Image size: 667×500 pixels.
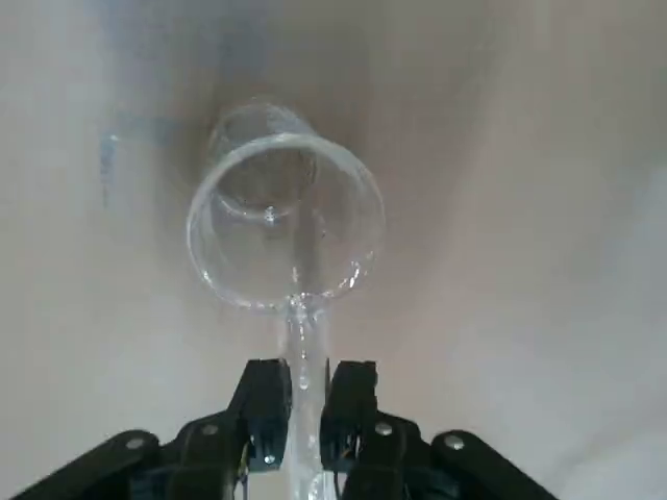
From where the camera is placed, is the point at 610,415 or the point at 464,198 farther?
the point at 610,415

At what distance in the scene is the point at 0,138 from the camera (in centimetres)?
19.9

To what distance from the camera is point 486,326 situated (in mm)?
351

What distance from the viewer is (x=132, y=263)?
0.245 m

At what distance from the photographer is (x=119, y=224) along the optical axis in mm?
233

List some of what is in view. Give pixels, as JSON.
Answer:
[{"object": "test tube", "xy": [302, 348]}, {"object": "beaker", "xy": [283, 220]}]

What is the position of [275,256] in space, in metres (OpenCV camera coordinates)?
(-0.037, 0.001, 0.247)

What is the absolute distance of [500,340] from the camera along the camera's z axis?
36.4cm

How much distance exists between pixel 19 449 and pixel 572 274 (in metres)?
0.455

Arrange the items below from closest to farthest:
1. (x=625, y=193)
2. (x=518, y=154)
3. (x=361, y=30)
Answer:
(x=361, y=30)
(x=518, y=154)
(x=625, y=193)

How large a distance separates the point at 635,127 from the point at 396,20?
0.203m

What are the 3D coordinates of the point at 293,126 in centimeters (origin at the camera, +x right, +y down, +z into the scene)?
(-2.4, -7.1, 22.3)

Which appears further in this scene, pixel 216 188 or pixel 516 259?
pixel 516 259

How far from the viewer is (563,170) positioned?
0.964 feet

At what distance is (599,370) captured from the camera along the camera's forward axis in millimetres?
423

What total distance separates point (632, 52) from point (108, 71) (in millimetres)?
316

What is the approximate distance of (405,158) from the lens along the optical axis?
0.258 meters

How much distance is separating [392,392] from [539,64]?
0.913ft
